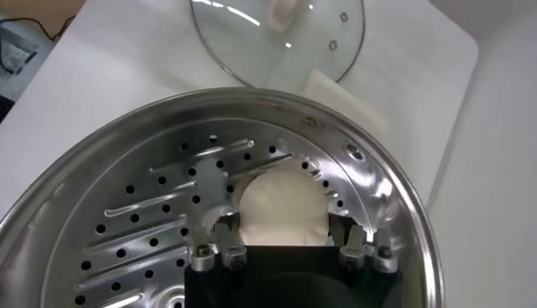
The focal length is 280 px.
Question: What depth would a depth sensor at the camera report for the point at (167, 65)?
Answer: 0.371 metres

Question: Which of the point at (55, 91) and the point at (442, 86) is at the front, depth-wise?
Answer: the point at (55, 91)

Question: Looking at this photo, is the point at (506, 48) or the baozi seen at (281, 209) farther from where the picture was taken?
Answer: the point at (506, 48)

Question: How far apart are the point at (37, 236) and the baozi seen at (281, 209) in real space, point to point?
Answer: 0.160 metres

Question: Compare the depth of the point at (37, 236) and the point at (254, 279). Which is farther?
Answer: the point at (37, 236)

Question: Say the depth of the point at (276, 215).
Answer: 0.213 metres

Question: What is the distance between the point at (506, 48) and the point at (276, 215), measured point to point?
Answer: 0.565 metres

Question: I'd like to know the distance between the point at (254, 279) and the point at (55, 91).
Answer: 0.354 metres

